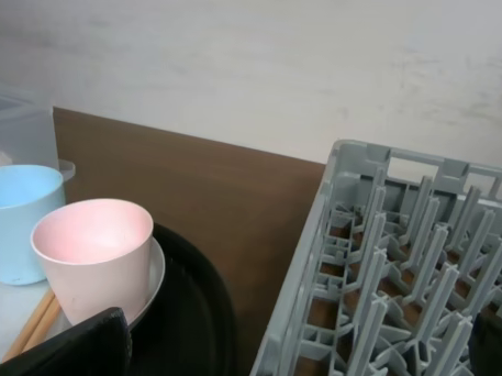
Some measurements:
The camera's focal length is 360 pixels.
Depth-wise, along the approach, the small pink cup lies in front of the fingers by 16.8cm.
Relative to the end effector, the small pink cup falls on the left.
